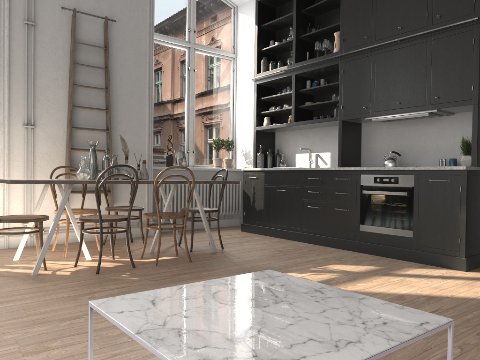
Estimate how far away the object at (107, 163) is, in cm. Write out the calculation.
Endpoints: (105, 149), (106, 176)
Real span ≈ 27.3 cm
Apparent span = √((106 - 105)² + (176 - 149)²) = 27 px
Focal length ≈ 420 px
Distance from the camera = focal length × real span / apparent span = 420 × 27.3 / 27 = 424.7 cm
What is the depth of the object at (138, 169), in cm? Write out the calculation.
Endpoints: (134, 152), (139, 179)
Real span ≈ 28.6 cm
Apparent span = √((139 - 134)² + (179 - 152)²) = 27 px
Distance from the camera = focal length × real span / apparent span = 420 × 28.6 / 27 = 444.9 cm
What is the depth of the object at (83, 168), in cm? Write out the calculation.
Endpoints: (85, 156), (79, 179)
Real span ≈ 22.1 cm
Apparent span = √((85 - 79)² + (179 - 156)²) = 24 px
Distance from the camera = focal length × real span / apparent span = 420 × 22.1 / 24 = 386.8 cm
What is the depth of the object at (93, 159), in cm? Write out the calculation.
Endpoints: (93, 140), (93, 179)
Real span ≈ 38.8 cm
Apparent span = 179 - 140 = 39 px
Distance from the camera = focal length × real span / apparent span = 420 × 38.8 / 39 = 417.8 cm
